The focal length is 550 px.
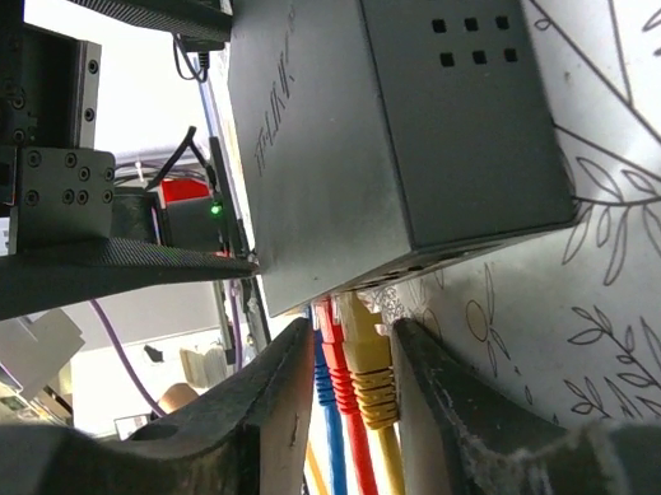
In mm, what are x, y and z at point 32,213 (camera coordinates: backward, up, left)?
(-218, 13, 115)

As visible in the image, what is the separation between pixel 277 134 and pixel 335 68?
0.056m

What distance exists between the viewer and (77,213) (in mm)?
239

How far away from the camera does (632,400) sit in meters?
0.071

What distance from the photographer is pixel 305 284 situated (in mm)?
139

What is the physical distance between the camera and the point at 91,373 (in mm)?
3500

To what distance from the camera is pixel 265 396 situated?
0.288 feet

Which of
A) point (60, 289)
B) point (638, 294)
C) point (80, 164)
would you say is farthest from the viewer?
point (80, 164)

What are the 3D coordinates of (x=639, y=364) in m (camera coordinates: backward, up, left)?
(-0.069, -0.015, -0.040)

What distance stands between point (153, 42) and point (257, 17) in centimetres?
68.6

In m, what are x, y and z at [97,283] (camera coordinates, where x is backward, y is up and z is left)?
(-0.208, -0.013, 0.086)

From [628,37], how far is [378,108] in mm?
31

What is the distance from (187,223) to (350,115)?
20.65 inches

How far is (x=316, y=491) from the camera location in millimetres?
376

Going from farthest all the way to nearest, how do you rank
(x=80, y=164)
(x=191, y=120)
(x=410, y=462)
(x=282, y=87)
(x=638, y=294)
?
1. (x=191, y=120)
2. (x=80, y=164)
3. (x=282, y=87)
4. (x=410, y=462)
5. (x=638, y=294)

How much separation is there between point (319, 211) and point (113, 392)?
376.8 centimetres

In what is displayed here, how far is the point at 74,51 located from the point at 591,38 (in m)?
0.222

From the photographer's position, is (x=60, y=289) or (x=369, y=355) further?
(x=60, y=289)

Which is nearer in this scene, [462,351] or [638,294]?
[638,294]

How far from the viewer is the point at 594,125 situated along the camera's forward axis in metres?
0.070

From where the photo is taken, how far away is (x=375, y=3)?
0.077m

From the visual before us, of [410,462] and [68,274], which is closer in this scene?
[410,462]

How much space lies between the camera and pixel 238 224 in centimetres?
58.4
